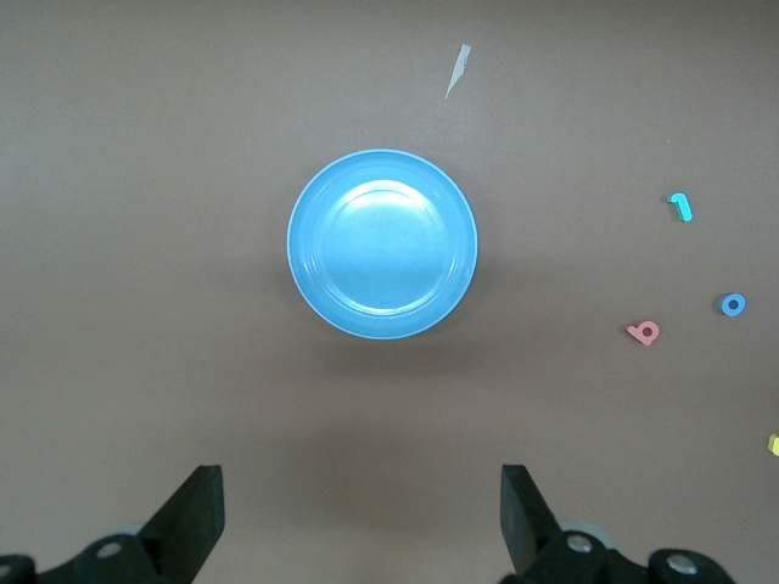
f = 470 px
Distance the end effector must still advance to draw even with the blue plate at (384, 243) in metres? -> About 0.355 m
